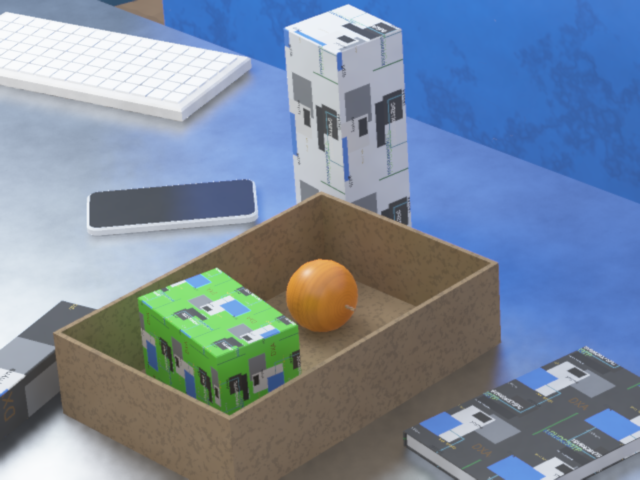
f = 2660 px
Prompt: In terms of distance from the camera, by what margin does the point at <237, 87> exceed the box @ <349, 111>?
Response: 0.39 m

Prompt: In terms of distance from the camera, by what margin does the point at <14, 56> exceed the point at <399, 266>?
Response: 0.46 m

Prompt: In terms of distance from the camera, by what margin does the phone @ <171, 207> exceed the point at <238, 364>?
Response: 0.40 m

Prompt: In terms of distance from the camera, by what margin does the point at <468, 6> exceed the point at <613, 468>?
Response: 0.68 m

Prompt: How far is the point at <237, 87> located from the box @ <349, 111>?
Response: 0.41 m

